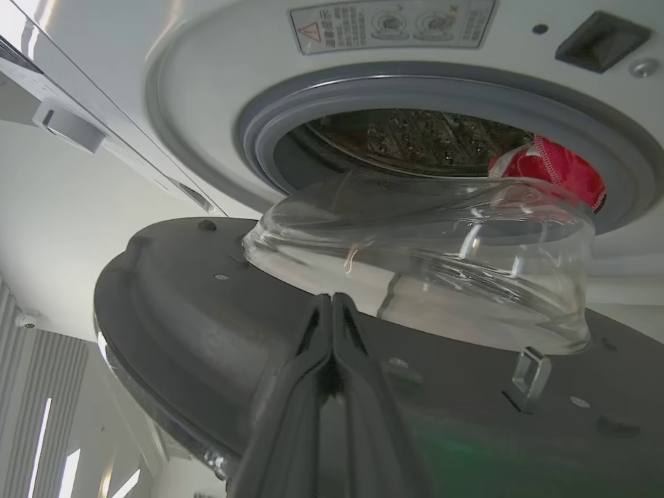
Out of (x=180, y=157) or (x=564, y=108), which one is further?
(x=180, y=157)

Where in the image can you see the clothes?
(550, 169)

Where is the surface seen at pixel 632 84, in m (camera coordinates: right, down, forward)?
(0.108, -0.059, 0.125)

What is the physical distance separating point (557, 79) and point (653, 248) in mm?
232

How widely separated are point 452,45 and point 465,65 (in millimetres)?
12

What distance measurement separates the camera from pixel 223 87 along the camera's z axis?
0.19 meters

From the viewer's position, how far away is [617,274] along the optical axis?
0.34 metres

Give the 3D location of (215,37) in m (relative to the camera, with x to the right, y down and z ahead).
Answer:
(-0.049, -0.089, 0.147)

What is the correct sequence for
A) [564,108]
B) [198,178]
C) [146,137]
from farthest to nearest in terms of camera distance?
1. [198,178]
2. [146,137]
3. [564,108]

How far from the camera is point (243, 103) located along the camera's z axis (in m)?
0.20

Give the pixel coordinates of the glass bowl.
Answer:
[433,255]

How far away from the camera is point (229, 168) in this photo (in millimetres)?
312

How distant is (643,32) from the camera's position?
10.4cm

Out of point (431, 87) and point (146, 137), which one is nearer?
point (431, 87)

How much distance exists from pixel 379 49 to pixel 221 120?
125mm

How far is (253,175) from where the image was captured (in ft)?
1.05

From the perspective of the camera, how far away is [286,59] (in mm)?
156

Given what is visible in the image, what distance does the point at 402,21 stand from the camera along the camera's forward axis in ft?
0.40

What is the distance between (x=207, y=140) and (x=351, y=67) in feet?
0.49
